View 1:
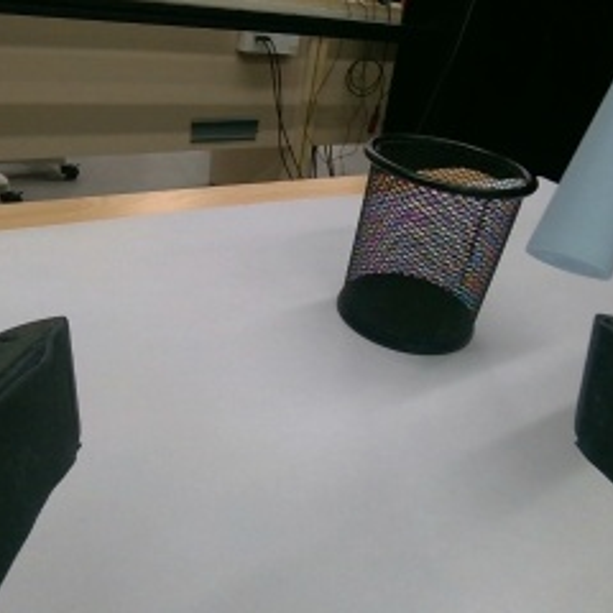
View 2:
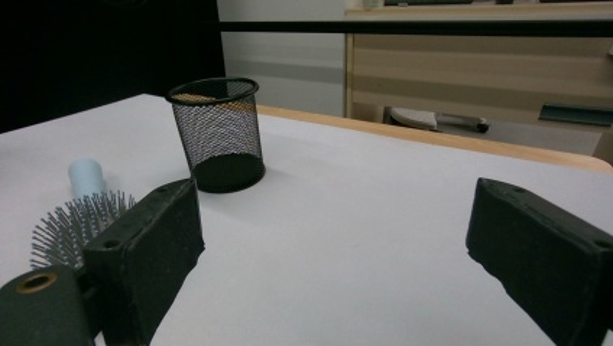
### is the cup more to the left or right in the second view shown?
Left.

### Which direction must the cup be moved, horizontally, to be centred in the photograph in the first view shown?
Left.

